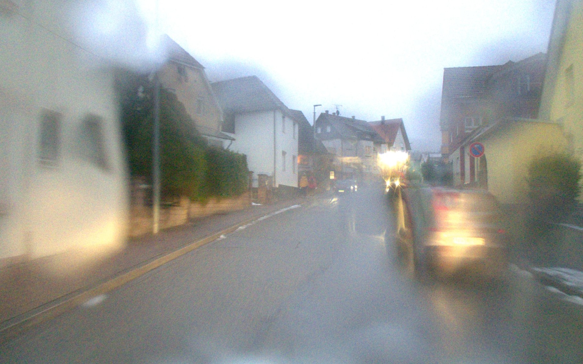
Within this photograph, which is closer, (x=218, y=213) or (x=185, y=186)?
(x=185, y=186)

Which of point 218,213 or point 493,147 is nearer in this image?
point 218,213

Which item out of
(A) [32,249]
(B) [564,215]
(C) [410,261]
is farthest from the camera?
(B) [564,215]

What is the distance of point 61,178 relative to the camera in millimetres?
9276

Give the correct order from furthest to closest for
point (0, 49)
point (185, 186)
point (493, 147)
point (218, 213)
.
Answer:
point (493, 147)
point (218, 213)
point (185, 186)
point (0, 49)

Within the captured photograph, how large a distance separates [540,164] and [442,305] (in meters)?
9.86

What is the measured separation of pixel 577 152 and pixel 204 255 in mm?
12930

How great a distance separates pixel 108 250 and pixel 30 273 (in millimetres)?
2590

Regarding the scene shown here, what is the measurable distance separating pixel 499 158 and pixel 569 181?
6663mm

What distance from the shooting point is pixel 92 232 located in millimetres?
10285

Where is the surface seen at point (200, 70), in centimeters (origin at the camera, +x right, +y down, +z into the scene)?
(-579, -679, 3275)

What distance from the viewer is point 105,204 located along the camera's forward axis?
426 inches

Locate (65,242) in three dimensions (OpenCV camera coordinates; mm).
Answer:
(-4128, 1048, 9423)

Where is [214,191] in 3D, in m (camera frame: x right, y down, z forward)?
(-2.91, 0.35, 19.56)

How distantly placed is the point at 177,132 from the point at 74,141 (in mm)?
5496

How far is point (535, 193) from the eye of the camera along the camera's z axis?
17069 mm

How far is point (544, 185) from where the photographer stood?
16.7 meters

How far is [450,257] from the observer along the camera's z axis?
30.2 feet

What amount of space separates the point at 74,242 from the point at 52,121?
2178 mm

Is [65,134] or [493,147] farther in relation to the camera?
[493,147]

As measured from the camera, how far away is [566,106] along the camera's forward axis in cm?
1979

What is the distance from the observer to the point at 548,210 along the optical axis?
16.8 meters

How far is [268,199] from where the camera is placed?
30.4 m
